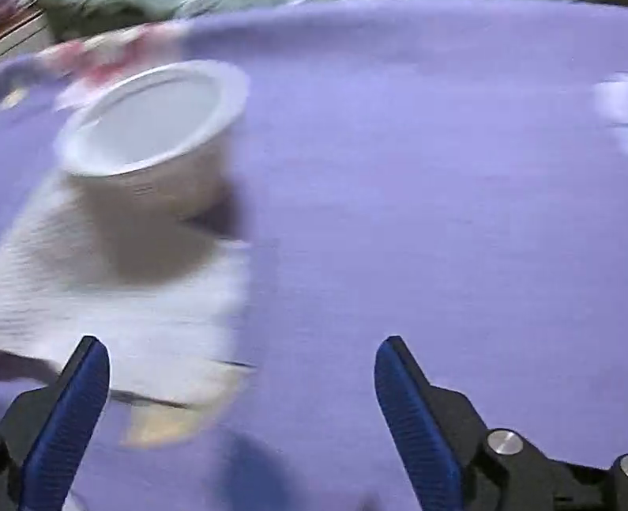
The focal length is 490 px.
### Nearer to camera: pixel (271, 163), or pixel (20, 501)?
pixel (20, 501)

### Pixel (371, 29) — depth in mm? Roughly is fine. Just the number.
322

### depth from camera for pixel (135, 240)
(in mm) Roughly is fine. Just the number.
213

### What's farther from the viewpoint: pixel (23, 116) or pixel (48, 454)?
pixel (23, 116)

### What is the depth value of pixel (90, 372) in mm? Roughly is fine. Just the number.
98

